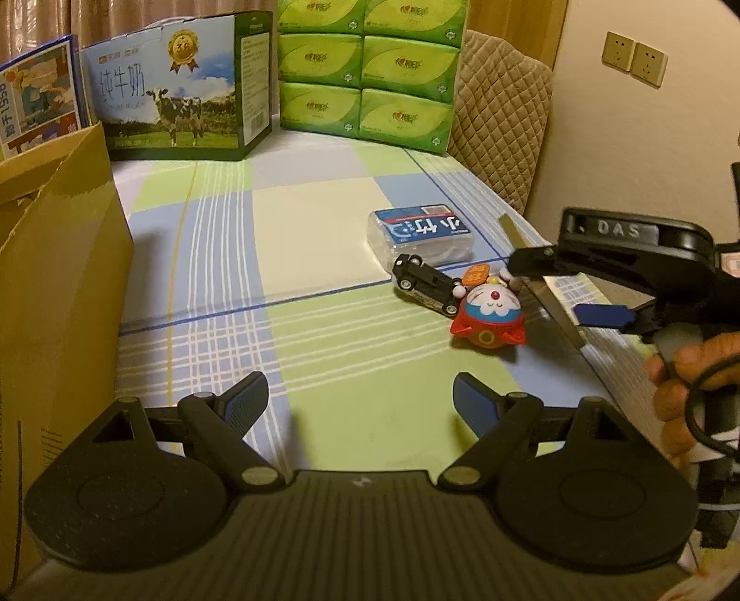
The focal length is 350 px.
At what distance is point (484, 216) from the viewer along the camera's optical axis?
37.0cm

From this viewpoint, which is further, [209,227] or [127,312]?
[209,227]

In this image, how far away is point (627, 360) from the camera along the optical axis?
0.234 m

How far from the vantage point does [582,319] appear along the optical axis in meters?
0.234

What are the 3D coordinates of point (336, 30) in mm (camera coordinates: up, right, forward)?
(361, -34, 373)

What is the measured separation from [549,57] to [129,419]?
1.004 meters

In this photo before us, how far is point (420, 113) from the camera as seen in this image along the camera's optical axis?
43.4cm

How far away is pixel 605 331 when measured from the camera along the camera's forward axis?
10.16 inches

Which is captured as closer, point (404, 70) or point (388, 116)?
point (404, 70)

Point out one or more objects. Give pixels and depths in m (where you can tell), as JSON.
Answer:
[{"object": "open cardboard box", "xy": [55, 287]}, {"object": "cover", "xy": [541, 282]}, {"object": "printed blue box", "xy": [39, 99]}, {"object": "black toy car", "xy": [423, 283], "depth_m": 0.255}, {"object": "milk carton box", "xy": [181, 88], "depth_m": 0.337}, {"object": "blue-labelled clear box", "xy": [421, 233]}]

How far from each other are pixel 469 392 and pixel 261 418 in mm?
126

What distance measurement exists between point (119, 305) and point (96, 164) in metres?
0.112

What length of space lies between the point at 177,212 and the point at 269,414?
0.253 meters

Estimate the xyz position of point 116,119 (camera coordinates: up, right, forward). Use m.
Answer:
(0.255, -0.359, 0.364)

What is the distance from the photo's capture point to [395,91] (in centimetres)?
42.1

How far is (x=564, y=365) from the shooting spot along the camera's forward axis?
231 mm

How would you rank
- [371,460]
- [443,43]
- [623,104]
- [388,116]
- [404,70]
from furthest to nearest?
1. [623,104]
2. [388,116]
3. [404,70]
4. [443,43]
5. [371,460]

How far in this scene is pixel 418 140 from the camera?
0.463 metres
